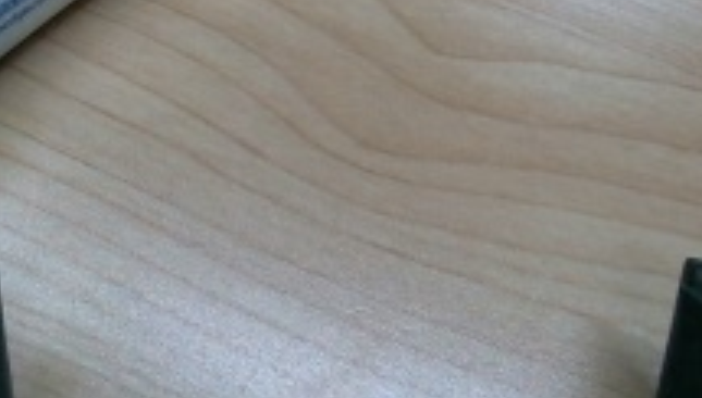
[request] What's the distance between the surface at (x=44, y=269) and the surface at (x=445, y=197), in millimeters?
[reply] I'd say 65mm.
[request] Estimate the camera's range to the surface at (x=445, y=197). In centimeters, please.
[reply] Roughly 11.8cm from the viewpoint.
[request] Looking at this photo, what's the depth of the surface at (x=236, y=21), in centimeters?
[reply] About 13.4cm from the camera.
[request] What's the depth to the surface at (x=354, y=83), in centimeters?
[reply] 12.8cm or so.
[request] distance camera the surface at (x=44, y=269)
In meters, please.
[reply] Its depth is about 0.105m.
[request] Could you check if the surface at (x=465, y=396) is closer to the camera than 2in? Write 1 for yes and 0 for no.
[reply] 0
